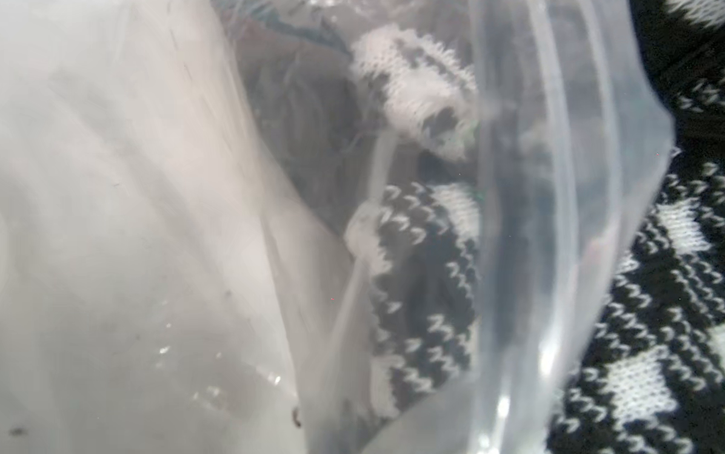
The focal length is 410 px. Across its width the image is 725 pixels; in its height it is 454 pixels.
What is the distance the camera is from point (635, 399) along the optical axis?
0.10 m

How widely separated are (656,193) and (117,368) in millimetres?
167

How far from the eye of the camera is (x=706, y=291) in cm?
11.8

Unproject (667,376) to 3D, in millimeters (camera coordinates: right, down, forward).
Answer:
(72, 33, 105)

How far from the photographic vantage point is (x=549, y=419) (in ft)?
0.33

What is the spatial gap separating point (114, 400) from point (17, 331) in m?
0.03

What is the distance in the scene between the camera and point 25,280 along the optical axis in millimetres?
118

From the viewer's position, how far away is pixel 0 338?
11.2cm

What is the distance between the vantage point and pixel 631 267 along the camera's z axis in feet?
0.38

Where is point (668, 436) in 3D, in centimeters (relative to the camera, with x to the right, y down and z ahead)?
(6.8, 4.4, 9.9)

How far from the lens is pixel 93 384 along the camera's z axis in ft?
0.39

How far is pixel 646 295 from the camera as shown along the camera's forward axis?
0.371ft

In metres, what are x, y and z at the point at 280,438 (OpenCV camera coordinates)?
(-0.027, 0.062, 0.131)

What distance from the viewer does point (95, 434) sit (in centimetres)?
11.5

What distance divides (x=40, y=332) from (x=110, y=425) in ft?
0.11

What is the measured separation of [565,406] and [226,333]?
0.10m
